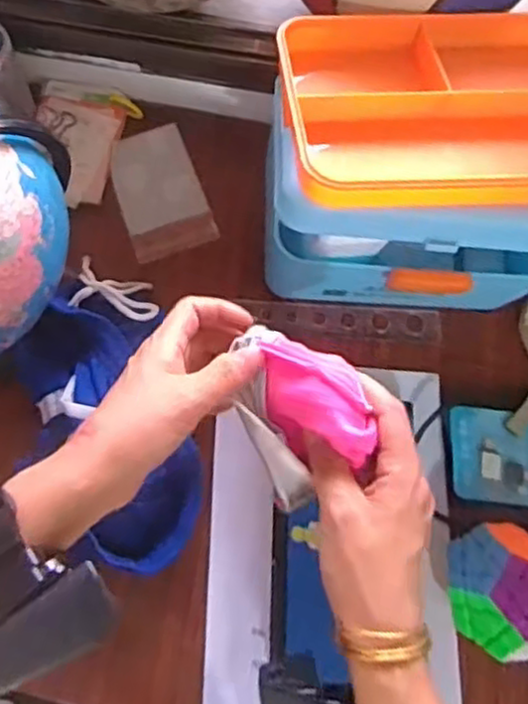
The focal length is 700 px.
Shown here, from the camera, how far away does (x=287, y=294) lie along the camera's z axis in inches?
23.88

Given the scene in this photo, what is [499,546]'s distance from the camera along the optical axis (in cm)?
55.8

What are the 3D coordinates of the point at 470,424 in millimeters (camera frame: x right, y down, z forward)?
(159, 48, 613)

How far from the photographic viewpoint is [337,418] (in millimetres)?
376

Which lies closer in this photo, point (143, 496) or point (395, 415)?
point (395, 415)

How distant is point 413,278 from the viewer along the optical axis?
0.517 meters

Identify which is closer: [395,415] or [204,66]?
[395,415]

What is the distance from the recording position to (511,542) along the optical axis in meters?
0.564

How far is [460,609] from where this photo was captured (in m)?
0.564

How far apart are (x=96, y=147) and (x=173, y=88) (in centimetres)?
9.1

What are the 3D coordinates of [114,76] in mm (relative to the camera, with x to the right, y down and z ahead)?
(-138, -256, 600)

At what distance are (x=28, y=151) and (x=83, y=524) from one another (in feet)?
0.694

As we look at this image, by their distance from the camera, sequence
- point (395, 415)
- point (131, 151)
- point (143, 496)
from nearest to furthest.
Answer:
1. point (395, 415)
2. point (143, 496)
3. point (131, 151)

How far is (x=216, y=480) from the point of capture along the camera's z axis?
592 mm

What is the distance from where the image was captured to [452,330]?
2.101 ft

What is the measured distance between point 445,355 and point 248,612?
25.9cm

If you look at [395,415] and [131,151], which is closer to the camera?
[395,415]

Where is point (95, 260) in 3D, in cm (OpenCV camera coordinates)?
(-15.0, -8.2, 60.1)

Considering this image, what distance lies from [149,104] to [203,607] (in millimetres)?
425

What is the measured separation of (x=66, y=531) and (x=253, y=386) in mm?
122

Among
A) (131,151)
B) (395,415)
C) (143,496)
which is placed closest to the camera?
(395,415)

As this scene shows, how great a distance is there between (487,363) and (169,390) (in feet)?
1.174

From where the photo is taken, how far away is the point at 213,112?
0.622 metres
